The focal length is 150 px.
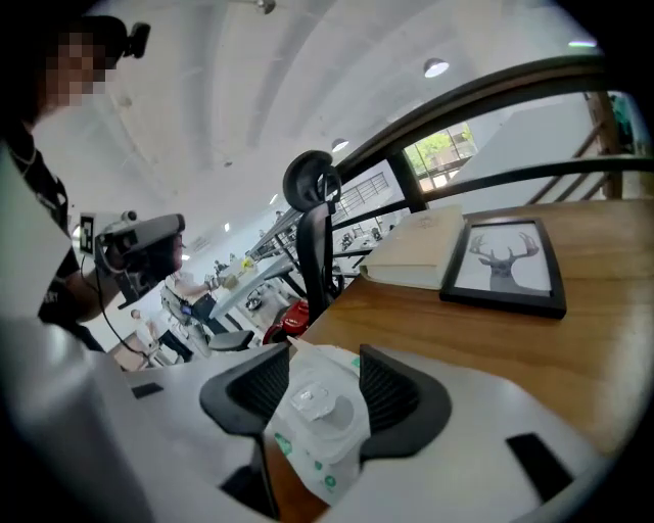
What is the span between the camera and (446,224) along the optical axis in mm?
238

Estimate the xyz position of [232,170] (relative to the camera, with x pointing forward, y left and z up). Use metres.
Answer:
(3.406, 2.584, 2.556)

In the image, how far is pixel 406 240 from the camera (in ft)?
0.883

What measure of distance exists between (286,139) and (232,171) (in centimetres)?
187.3

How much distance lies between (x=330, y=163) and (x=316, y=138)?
217.49 inches

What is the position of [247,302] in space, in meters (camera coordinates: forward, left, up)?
(2.818, 1.590, -0.776)

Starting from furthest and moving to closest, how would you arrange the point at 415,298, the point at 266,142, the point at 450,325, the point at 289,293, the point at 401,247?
1. the point at 266,142
2. the point at 289,293
3. the point at 401,247
4. the point at 415,298
5. the point at 450,325

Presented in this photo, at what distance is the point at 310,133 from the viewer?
4.053m

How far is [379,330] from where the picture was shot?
195 mm

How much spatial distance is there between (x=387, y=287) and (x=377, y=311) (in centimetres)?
5.2

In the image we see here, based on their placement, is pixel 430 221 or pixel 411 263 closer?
pixel 411 263

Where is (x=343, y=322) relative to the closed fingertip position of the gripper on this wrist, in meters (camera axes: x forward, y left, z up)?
(0.138, -0.034, -0.043)

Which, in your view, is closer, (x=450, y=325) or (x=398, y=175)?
(x=450, y=325)

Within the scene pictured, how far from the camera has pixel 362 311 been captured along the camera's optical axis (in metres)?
0.244

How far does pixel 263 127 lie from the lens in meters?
2.909

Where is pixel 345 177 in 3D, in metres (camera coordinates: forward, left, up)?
(0.528, -0.068, 0.325)

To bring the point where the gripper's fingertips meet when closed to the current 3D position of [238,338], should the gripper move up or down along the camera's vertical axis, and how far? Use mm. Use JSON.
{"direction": "down", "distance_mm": 201}

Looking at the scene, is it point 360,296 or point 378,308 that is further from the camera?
point 360,296

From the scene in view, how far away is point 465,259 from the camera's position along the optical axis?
0.610ft

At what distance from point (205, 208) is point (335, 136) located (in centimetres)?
486.6

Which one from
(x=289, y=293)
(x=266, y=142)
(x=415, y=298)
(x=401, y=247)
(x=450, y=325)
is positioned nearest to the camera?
(x=450, y=325)

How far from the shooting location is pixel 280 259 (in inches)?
49.45

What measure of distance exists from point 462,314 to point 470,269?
0.070 metres

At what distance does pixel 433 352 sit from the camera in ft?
0.429

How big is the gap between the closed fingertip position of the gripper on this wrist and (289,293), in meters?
2.303

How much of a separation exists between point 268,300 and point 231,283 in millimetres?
1503

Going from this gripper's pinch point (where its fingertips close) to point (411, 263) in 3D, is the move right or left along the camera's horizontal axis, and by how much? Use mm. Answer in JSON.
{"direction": "right", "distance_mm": 129}
